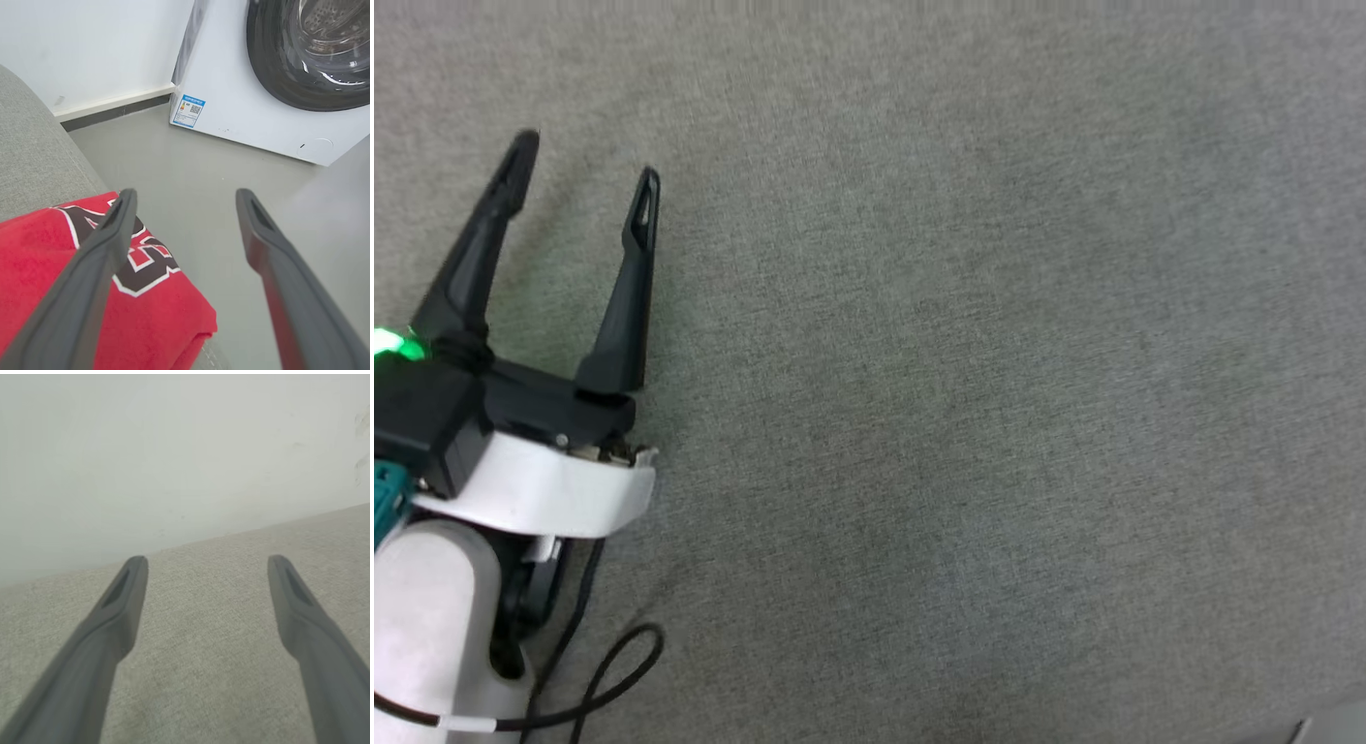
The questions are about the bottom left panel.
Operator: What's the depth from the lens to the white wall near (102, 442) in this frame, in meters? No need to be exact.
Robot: 0.39 m
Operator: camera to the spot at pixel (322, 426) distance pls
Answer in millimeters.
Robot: 537 mm
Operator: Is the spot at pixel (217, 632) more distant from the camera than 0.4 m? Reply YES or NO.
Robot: NO
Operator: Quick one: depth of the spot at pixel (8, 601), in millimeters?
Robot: 259 mm
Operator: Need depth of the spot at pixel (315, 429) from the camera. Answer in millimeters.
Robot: 533 mm
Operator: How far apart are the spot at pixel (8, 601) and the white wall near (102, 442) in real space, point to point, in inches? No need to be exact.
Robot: 9 in
